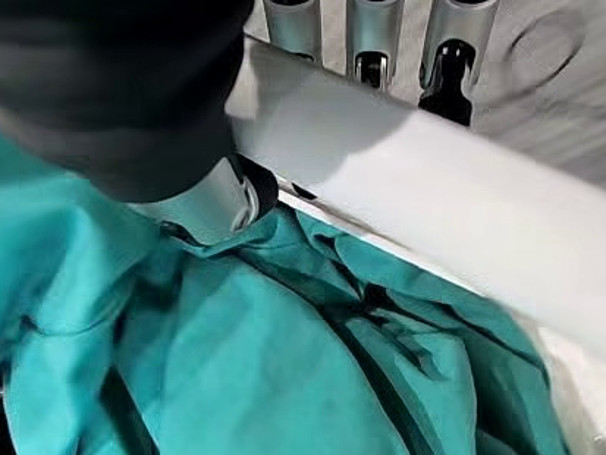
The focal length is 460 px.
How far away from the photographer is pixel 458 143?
8.4 cm

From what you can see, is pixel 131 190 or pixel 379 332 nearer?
pixel 131 190

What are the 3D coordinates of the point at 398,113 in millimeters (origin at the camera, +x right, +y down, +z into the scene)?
(18, -22, 86)

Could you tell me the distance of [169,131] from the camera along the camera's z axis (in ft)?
0.209

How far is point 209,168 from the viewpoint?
81mm

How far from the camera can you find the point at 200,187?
8.4 centimetres

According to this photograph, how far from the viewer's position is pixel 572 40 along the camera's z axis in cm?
72.8

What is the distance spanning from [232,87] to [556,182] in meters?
0.059

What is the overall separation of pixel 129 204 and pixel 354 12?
7.0 centimetres

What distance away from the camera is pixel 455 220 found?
0.088 metres

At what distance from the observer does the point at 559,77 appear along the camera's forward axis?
733mm

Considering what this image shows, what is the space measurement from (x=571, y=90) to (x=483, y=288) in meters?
0.778

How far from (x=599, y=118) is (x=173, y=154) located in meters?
0.790

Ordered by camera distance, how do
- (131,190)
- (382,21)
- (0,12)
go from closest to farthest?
(0,12)
(131,190)
(382,21)

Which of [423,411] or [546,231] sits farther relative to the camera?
[423,411]

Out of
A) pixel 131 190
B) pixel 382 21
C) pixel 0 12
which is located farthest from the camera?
pixel 382 21

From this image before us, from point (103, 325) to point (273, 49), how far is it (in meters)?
0.094

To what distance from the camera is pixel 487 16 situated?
11.1 cm

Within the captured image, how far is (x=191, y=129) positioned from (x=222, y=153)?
0.015m

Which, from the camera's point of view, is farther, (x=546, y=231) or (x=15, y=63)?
(x=546, y=231)

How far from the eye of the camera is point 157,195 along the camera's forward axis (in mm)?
80

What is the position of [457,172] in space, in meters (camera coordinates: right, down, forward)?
(0.029, -0.010, 0.085)

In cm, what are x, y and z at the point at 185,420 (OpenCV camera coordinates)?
(-3.4, 5.7, 14.2)
